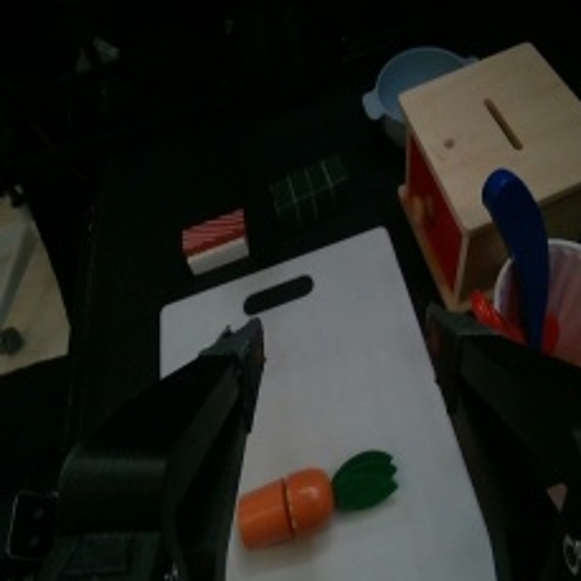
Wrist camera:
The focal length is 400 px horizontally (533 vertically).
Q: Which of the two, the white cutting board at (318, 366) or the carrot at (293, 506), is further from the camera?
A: the white cutting board
